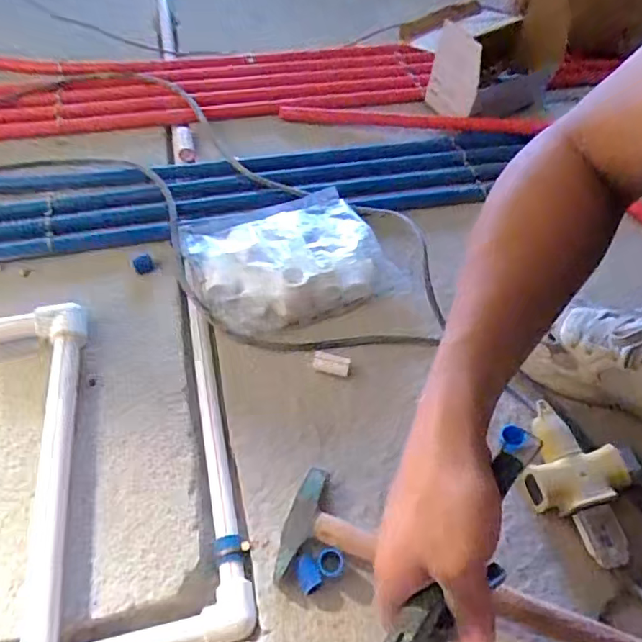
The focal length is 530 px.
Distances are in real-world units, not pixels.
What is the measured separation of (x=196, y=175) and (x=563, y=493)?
0.592 metres

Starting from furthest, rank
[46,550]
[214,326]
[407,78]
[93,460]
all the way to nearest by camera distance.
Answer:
[407,78]
[214,326]
[93,460]
[46,550]

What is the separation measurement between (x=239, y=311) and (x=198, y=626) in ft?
0.996

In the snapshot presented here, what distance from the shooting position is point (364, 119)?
82.7 centimetres

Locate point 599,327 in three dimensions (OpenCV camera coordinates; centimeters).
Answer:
(27.8, 0.7, 52.7)

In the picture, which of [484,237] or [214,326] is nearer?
[484,237]

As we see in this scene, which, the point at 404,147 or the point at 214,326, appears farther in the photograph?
the point at 404,147

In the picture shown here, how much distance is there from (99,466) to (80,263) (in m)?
0.267

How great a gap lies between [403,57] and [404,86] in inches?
1.75

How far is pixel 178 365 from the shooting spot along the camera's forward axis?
1.838 ft

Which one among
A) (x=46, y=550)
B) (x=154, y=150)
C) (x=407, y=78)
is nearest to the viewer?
(x=46, y=550)

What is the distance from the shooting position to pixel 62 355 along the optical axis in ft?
1.804

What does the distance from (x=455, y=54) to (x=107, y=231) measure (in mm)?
600

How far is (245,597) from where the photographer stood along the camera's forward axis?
17.18 inches

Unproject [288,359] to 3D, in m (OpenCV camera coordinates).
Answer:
(-0.036, 0.042, 0.578)

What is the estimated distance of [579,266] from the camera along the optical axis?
36.8 centimetres

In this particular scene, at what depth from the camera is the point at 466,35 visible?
0.841 m

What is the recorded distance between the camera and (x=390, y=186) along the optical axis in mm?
746

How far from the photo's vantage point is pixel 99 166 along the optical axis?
72.3cm

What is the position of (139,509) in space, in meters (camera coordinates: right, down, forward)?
(-0.164, 0.171, 0.479)

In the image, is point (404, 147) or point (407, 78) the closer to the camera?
point (404, 147)

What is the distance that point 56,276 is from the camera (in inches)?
24.75

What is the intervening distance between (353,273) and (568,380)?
0.253 m
